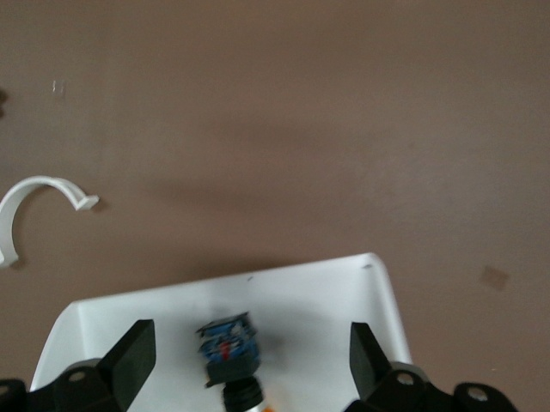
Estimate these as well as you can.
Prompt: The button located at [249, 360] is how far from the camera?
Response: Around 24 cm

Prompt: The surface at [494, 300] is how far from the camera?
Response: Around 42 cm

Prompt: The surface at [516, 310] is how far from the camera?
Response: Around 42 cm

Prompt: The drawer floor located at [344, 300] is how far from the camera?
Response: Around 25 cm

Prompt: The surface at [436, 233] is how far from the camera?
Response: Around 43 cm

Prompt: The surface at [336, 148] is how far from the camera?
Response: Around 46 cm

